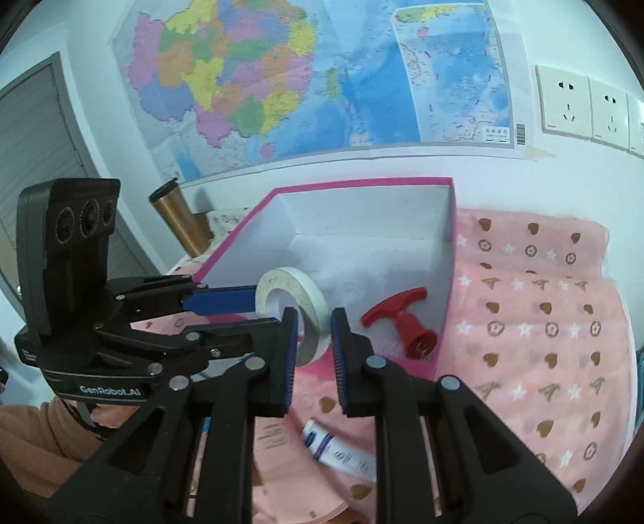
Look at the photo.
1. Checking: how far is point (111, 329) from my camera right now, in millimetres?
Point (111, 329) sits about 92 mm away.
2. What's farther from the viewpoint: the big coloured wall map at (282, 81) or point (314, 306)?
The big coloured wall map at (282, 81) is further away.
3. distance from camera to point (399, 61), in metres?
It's 0.225 m away.
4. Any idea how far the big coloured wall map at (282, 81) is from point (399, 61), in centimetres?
I get 18.2 cm.
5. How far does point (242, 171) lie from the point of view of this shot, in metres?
0.497 m from the camera.
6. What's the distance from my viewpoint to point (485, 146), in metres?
Roughly 0.241 m.
